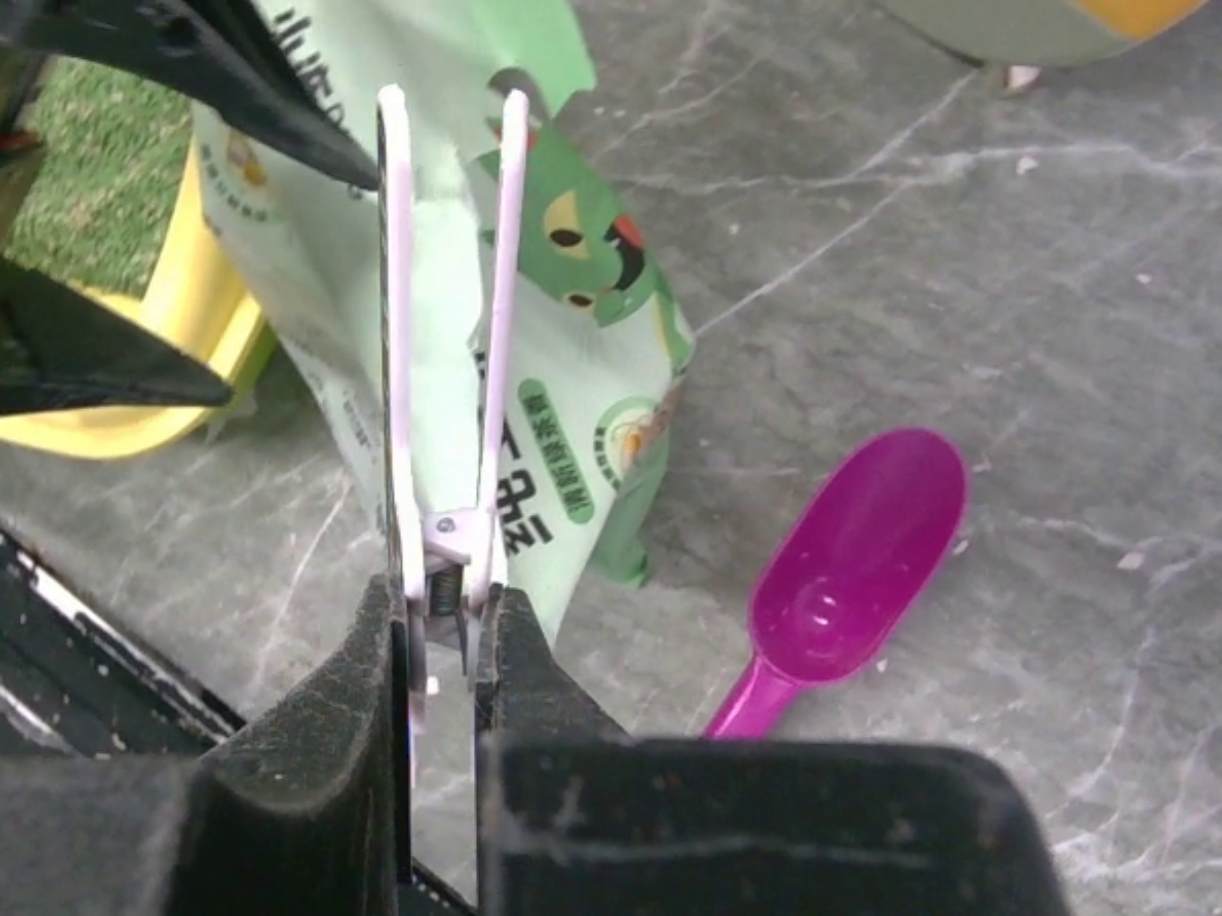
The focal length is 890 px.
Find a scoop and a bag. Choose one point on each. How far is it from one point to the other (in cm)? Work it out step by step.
Scoop: pixel (863, 553), depth ≈ 39.2 cm
Bag: pixel (463, 50), depth ≈ 25.2 cm
Difference across the image ≈ 22.9 cm
Depth difference = 39.2 − 25.2 = 14.0 cm
Distance = √(difference across the image² + depth difference²) = √(22.9² + 14.0²) = 26.8 cm
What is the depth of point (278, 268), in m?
0.33
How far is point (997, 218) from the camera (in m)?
0.43
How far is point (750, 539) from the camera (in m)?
0.43
